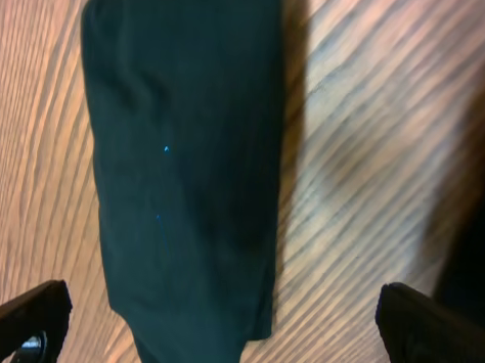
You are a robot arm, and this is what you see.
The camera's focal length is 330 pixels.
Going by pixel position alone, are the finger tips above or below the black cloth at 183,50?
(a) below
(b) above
(a)
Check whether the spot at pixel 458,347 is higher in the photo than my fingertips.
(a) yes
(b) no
(b)
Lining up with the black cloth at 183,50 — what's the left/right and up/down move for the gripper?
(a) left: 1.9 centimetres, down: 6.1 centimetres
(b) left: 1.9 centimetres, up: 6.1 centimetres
(b)
